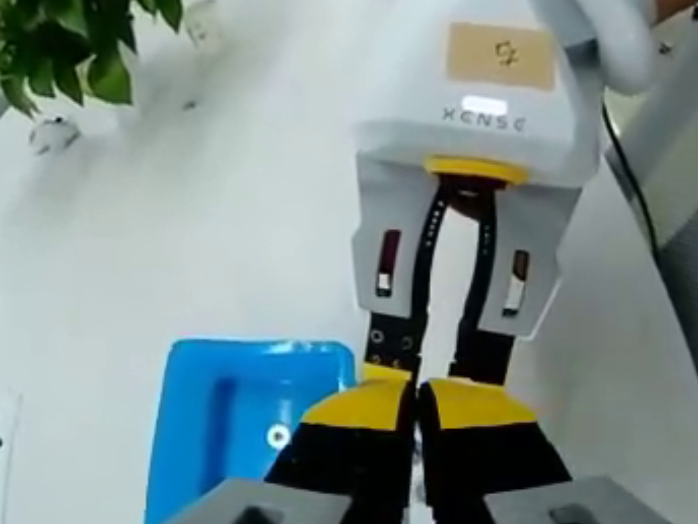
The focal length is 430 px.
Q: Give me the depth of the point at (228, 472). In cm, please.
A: Close to 25.7 cm.
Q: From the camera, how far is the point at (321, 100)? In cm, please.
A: Roughly 47.7 cm from the viewpoint.
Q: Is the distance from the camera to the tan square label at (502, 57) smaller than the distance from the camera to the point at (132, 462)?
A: yes
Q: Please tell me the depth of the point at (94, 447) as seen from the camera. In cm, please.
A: 28.2 cm or so.
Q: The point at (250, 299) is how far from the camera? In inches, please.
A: I'd estimate 13.3 in.
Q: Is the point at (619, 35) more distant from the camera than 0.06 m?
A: yes
